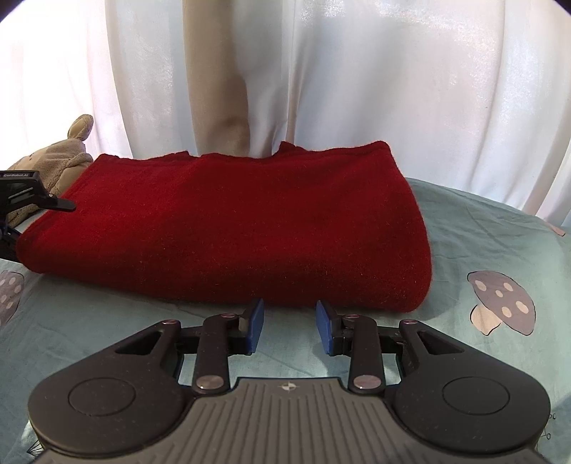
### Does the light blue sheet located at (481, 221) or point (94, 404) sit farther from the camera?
It's the light blue sheet located at (481, 221).

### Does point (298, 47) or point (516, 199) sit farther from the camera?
It's point (516, 199).

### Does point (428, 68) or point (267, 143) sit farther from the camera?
It's point (267, 143).

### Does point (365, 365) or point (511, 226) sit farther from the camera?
It's point (511, 226).

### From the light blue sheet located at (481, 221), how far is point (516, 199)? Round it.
Just about 14 centimeters.

